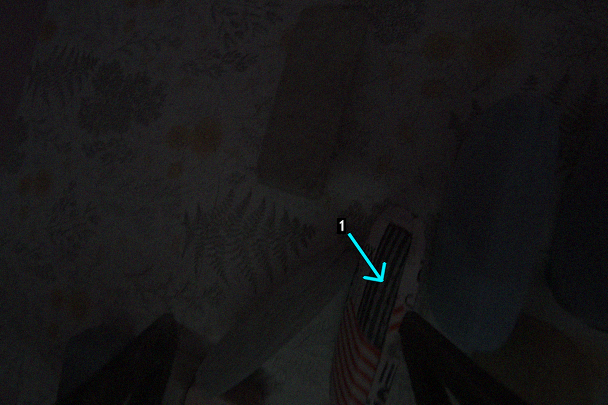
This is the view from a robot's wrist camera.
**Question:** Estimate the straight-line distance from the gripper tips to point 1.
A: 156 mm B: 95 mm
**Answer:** B

